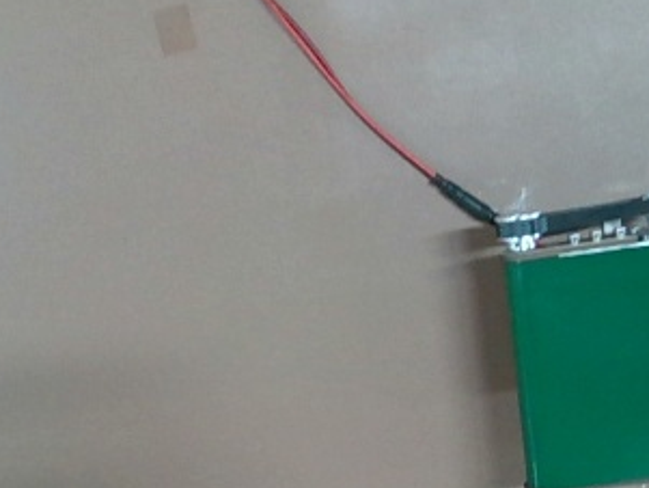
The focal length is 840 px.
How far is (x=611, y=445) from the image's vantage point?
52.6cm

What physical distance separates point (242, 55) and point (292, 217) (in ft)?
0.37

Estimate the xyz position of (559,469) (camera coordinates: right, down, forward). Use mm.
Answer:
(148, 142, 526)

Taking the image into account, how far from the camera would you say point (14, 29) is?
55.5 cm

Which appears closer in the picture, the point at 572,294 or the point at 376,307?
the point at 572,294

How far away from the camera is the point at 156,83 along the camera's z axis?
0.56 m

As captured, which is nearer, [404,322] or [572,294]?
[572,294]

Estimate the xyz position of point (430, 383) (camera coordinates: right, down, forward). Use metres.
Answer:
(0.074, 0.098, 0.588)

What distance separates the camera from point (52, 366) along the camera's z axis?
57.3 centimetres

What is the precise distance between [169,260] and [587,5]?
32.8 centimetres

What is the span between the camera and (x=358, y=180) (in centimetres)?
57.5

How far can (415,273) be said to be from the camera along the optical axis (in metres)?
0.58

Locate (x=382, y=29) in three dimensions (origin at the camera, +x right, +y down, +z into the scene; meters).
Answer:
(0.038, -0.142, 0.568)

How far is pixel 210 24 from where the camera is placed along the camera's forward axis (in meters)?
0.56

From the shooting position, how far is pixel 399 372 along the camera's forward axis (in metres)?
0.59

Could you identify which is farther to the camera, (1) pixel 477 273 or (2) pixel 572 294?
(1) pixel 477 273

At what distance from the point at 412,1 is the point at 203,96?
0.15m

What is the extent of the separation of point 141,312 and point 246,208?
103 millimetres

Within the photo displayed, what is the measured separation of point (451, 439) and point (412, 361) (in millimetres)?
63

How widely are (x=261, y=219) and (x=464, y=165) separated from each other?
5.61 inches

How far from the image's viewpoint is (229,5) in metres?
0.56
